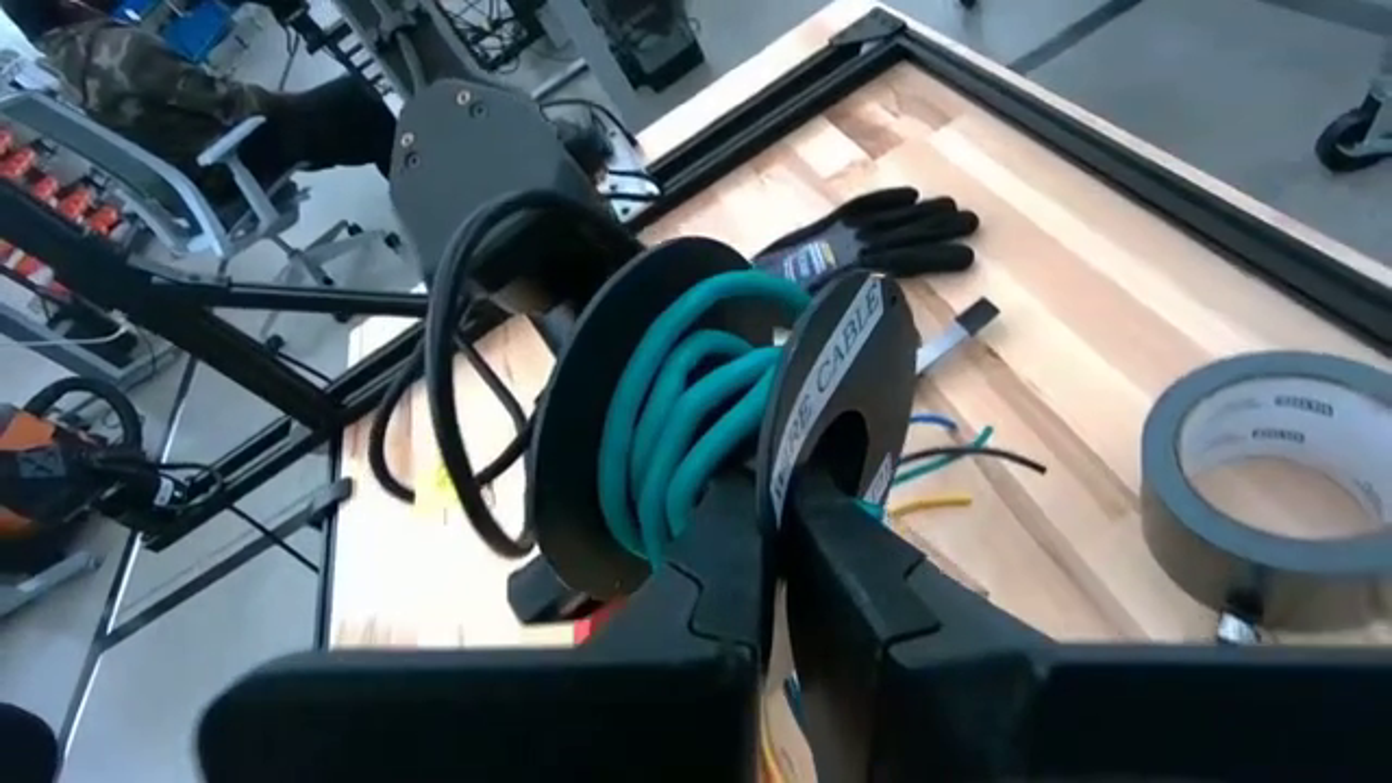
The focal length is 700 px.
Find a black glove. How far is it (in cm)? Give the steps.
Pixel: (892, 218)
Endpoints: (763, 251), (980, 222)
Apparent size = sqrt((980 - 763)**2 + (251 - 222)**2) = 219 px
Actual size ~ 18.0 cm
Depth = focal length * actual size / apparent size = 700 * 18.0 / 219 = 57.5 cm
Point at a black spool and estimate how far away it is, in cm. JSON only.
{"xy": [570, 446], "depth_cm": 11.5}
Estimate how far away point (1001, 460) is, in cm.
42.7
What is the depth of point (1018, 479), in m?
0.415
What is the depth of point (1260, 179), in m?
1.389
